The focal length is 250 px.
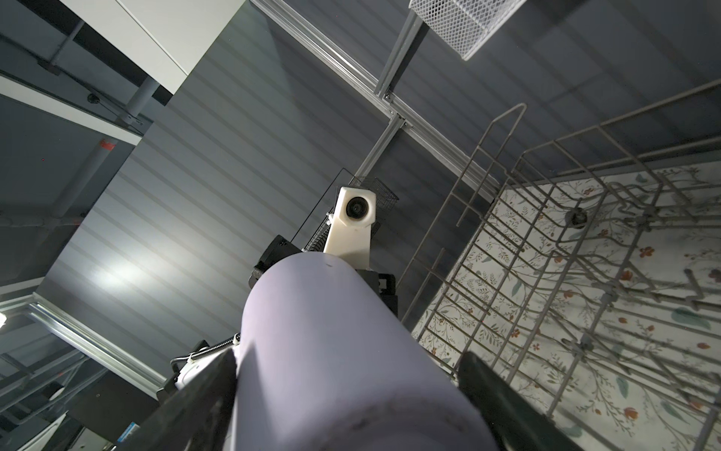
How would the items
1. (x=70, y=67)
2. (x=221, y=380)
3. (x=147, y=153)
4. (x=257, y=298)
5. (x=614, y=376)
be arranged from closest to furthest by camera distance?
(x=221, y=380) → (x=257, y=298) → (x=614, y=376) → (x=147, y=153) → (x=70, y=67)

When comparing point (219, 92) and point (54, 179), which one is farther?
point (54, 179)

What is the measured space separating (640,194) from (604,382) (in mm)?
289

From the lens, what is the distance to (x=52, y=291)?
2.286 feet

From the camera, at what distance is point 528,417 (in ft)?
0.213

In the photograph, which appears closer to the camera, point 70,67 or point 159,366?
point 159,366

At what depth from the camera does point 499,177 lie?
0.775m

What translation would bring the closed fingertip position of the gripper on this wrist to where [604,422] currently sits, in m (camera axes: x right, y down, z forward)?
(0.299, 0.169, 0.199)

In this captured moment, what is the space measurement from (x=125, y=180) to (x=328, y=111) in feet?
1.989

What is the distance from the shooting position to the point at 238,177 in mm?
745

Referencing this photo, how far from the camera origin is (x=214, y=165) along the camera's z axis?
73.7 centimetres

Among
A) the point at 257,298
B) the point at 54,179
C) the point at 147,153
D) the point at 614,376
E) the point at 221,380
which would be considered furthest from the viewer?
the point at 54,179

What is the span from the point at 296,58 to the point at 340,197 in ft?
2.276

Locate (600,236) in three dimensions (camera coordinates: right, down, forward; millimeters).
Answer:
(392, 25, 391)

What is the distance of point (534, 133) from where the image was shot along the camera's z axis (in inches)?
21.86

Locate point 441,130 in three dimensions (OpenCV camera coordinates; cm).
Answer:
(28.4, -25.3, 76.5)

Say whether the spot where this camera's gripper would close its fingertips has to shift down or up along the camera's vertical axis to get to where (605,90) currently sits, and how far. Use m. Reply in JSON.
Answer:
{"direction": "up", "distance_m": 0.241}

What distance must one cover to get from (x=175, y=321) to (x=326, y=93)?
2.529 feet

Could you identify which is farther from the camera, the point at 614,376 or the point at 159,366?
the point at 159,366

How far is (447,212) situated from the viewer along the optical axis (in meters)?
0.824

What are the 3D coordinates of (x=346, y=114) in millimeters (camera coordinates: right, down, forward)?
(-5, -303, 777)

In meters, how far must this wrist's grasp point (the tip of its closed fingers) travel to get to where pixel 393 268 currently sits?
0.727

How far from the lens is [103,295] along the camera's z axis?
0.711 m

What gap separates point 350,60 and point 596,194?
66.7 centimetres

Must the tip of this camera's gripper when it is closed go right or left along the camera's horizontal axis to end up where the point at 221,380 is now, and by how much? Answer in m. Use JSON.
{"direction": "left", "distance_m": 0.038}

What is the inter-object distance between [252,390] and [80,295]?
969 mm

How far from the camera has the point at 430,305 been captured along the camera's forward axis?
2.401ft
